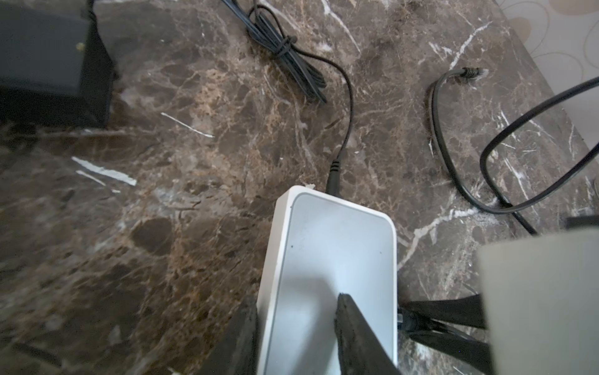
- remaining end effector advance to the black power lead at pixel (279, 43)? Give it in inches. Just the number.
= 4.3
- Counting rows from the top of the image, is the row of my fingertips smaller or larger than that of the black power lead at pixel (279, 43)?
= larger
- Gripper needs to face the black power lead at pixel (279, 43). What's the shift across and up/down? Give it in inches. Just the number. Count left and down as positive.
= (0.4, -4.1)
